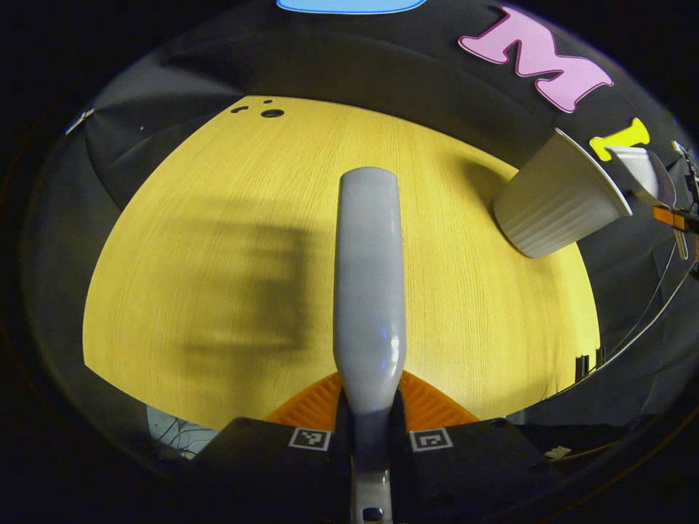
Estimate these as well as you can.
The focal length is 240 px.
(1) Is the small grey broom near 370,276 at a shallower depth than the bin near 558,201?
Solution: yep
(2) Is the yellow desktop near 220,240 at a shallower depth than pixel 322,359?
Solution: nope
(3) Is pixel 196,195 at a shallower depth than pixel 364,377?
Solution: nope
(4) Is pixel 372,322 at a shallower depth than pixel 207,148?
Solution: yep
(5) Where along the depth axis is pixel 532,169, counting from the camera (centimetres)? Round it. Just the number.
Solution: 28
